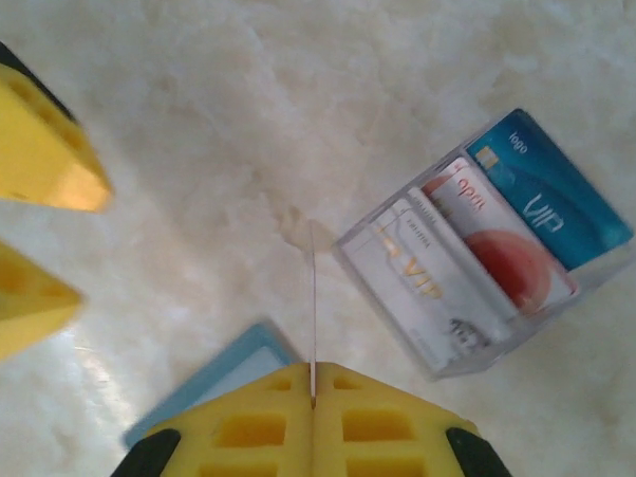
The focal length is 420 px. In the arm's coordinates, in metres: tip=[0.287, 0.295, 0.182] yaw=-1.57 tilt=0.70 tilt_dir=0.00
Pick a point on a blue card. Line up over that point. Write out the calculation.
Blue card: pixel (541, 183)
Spot straight below the gripper: (307, 352)
Offset right in the picture ≈ 0.125 m
Offset up in the picture ≈ 0.088 m
Picture right, in the arm's axes = (cos(yaw), sin(yaw)) = (cos(-1.57), sin(-1.57)) = (0.001, -1.000)
Picture up, in the arm's axes = (-sin(yaw), cos(yaw)) = (1.000, 0.001)
Move = offset right × picture right + offset up × picture up = 0.125 × (0.001, -1.000) + 0.088 × (1.000, 0.001) = (0.088, -0.125) m
New position = tip + move = (0.287, 0.295) + (0.088, -0.125) = (0.375, 0.170) m
Length of the move = √(0.088² + (-0.125)²) = 0.153 m
Lined up to begin with (within 0.02 m)? 0.153 ≥ 0.02, so no
